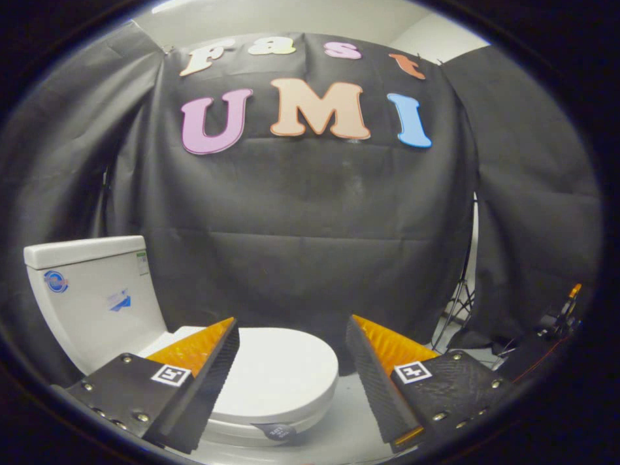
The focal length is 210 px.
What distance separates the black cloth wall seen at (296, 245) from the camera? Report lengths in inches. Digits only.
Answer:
26.8
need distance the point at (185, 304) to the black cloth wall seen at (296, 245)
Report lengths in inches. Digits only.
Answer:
19.9
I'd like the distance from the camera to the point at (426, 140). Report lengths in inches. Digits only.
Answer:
28.8
